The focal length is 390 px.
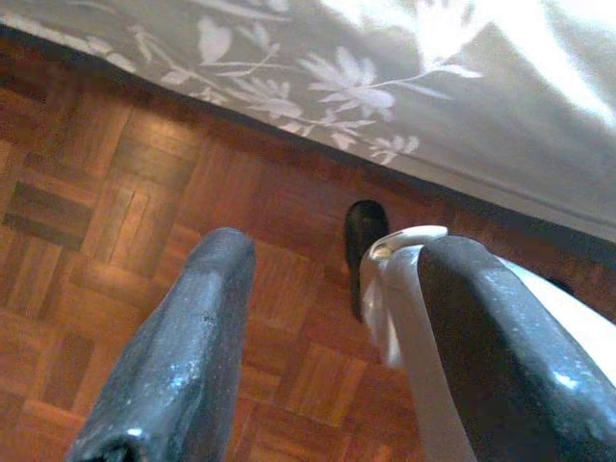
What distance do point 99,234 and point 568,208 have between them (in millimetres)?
675

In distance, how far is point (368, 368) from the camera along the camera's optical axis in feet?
2.255

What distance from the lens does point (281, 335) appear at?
2.228ft

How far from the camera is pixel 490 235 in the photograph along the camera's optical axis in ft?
2.163

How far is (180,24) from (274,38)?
0.076 m

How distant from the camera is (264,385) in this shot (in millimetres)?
684

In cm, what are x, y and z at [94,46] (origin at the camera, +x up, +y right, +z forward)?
(17.7, -20.6, 37.0)

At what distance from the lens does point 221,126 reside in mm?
645

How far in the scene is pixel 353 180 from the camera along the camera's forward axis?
2.147ft

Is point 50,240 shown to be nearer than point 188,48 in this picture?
No

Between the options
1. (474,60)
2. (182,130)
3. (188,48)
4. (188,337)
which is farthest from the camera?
(182,130)

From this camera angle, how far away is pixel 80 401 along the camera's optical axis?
694mm

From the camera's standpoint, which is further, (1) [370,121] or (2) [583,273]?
(2) [583,273]

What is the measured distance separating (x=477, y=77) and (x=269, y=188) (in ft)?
1.461

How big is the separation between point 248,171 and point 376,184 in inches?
8.51

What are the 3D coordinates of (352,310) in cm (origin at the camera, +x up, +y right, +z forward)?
(-13.9, 7.7, 67.7)

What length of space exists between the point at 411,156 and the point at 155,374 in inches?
14.37

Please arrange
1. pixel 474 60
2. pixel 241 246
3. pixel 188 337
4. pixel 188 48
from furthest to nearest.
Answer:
pixel 188 48 → pixel 474 60 → pixel 241 246 → pixel 188 337

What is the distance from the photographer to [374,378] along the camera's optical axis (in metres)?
0.689

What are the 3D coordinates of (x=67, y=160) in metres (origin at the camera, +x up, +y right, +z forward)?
(0.119, -0.406, 0.650)

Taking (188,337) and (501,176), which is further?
(501,176)

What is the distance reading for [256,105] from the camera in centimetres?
38.6

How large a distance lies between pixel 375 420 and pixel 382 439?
3.9 cm
